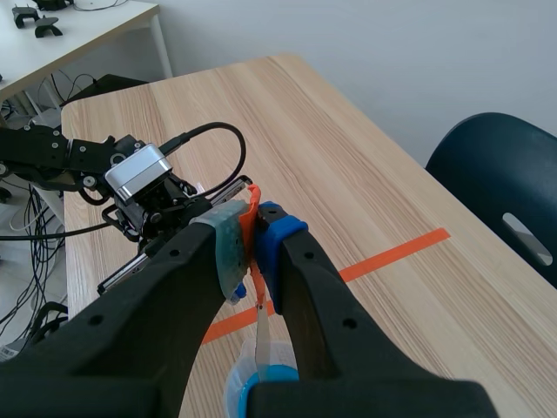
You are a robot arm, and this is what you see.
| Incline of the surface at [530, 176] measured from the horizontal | 53 deg |
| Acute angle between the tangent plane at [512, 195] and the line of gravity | 15 deg |
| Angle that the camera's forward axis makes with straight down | 41 deg |
